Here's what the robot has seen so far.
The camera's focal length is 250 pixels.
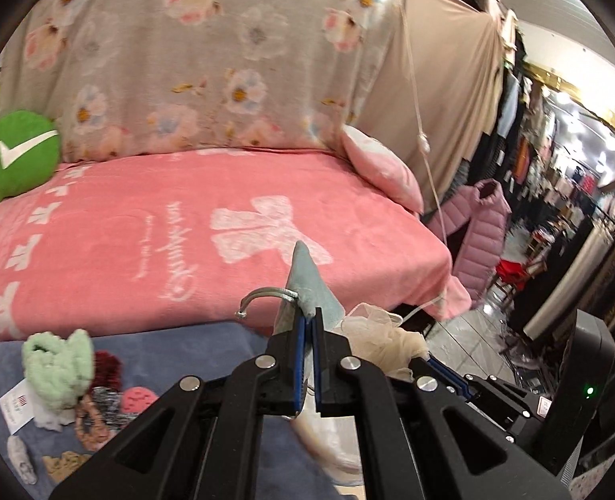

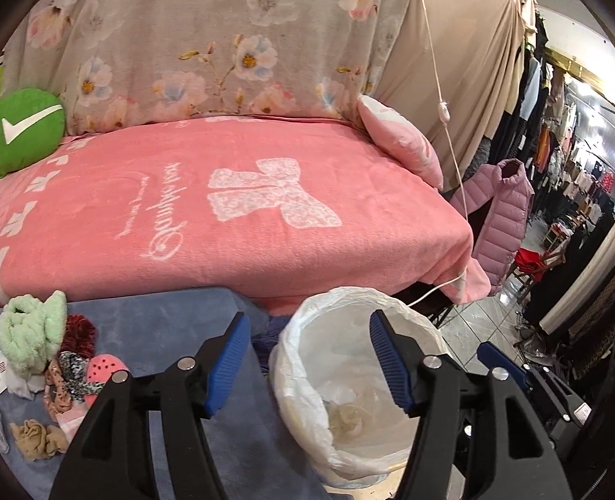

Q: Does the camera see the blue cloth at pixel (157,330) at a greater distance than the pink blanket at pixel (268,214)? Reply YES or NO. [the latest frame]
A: NO
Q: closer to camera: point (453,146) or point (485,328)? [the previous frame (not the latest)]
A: point (453,146)
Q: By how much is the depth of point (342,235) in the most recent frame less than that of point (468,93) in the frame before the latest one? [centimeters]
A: 47.8 centimetres
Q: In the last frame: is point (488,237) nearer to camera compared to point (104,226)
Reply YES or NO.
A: NO
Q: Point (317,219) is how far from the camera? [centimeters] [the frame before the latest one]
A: 61.1 centimetres
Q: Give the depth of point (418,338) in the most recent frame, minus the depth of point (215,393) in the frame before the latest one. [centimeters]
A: 27.1 centimetres
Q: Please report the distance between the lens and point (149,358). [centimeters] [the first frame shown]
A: 28.0 centimetres
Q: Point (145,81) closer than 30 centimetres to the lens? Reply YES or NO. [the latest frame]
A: NO
